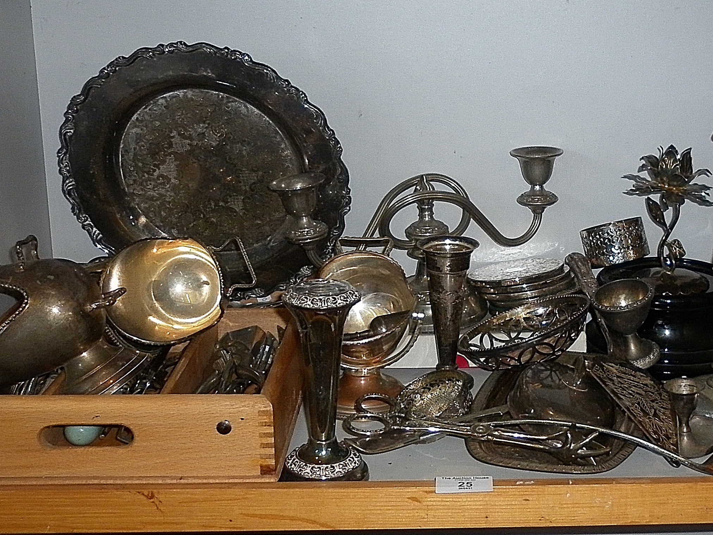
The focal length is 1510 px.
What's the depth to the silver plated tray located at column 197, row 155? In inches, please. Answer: 60.7 inches.
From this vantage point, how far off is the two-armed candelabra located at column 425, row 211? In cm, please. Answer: 155.6 centimeters.
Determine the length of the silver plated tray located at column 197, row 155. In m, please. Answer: 0.299 meters.
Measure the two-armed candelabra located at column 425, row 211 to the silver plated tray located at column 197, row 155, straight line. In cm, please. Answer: 23.9 centimeters.
